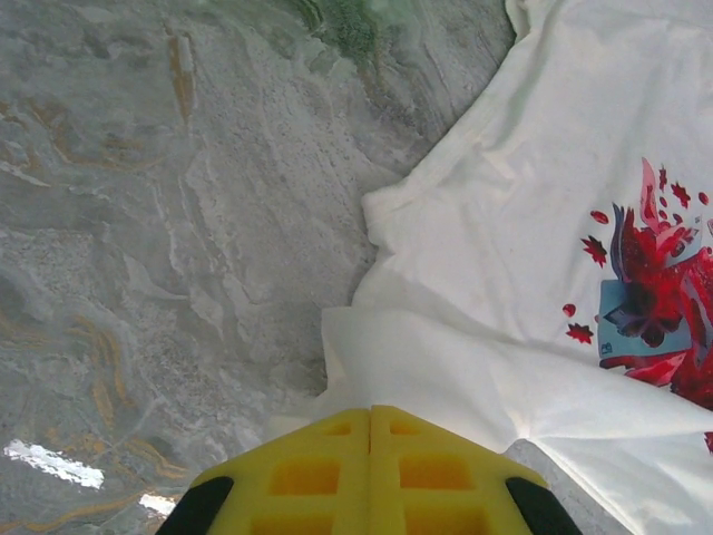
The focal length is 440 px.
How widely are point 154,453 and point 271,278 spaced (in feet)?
0.358

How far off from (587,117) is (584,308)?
154 mm

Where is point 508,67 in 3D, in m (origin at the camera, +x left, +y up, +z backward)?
(-0.109, 0.149, -0.323)

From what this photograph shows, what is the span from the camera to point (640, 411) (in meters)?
0.325

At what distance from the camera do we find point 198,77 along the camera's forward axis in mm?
242

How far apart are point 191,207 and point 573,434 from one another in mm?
298

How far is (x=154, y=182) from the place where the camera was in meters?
0.231

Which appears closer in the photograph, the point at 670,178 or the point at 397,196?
the point at 397,196

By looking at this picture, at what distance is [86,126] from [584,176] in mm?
340

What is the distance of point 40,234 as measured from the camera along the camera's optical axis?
0.693 feet

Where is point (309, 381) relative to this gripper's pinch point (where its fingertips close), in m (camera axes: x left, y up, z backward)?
(0.032, -0.031, -0.163)

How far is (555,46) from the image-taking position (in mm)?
341

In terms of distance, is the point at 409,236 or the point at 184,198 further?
the point at 409,236

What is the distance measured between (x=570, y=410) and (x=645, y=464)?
3.99 inches

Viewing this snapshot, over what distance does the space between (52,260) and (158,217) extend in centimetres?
5.3

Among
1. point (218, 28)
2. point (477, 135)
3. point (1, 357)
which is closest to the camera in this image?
point (1, 357)

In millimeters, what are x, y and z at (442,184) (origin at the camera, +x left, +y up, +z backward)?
(-55, 57, -296)

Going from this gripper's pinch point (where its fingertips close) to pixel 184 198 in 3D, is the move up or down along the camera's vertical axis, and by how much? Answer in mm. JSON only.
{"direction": "up", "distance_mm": 73}

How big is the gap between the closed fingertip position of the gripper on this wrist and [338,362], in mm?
166

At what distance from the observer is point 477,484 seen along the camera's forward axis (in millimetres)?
63

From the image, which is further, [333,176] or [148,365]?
[333,176]

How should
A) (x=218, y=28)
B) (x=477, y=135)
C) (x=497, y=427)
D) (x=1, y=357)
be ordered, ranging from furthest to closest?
1. (x=477, y=135)
2. (x=497, y=427)
3. (x=218, y=28)
4. (x=1, y=357)

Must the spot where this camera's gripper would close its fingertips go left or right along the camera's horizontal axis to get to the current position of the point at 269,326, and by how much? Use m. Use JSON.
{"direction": "left", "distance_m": 0.054}

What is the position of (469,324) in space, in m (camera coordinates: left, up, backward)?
(-0.073, -0.039, -0.297)

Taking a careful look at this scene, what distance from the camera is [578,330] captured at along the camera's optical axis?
1.083 ft

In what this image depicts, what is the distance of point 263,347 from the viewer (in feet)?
0.811

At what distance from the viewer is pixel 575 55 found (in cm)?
34.9
